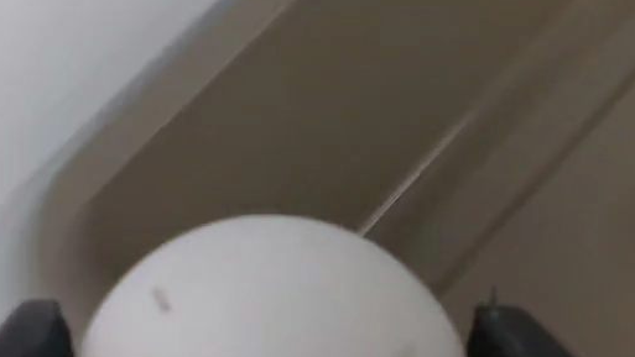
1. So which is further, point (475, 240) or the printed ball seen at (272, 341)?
point (475, 240)
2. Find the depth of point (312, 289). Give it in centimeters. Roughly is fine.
11 centimeters
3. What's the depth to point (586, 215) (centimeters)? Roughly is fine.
34 centimeters
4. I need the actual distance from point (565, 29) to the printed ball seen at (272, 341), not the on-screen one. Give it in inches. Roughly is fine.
12 inches
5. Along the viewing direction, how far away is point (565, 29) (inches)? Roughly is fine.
15 inches
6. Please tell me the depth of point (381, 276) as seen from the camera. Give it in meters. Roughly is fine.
0.11 meters
